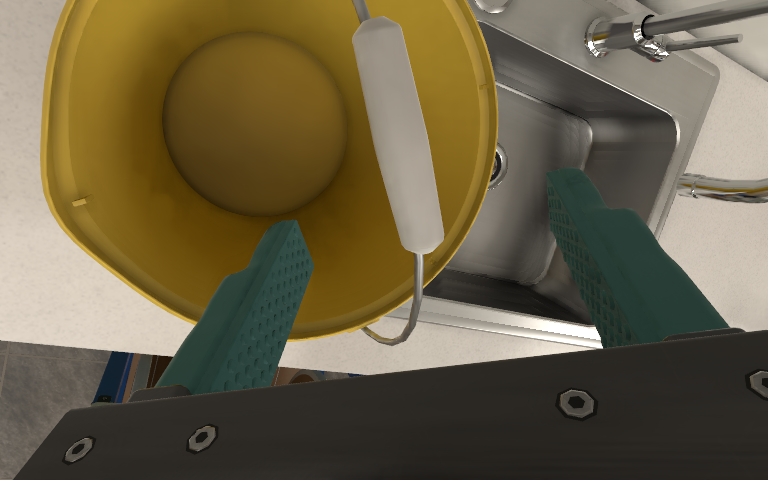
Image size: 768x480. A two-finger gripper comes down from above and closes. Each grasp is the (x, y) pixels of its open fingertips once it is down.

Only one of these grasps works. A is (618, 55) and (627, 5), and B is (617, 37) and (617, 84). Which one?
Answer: A

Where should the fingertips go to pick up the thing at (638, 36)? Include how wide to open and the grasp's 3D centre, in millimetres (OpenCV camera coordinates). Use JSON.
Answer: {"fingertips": [[621, 57], [624, 6]], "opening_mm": 62, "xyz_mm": [315, -274, 610]}

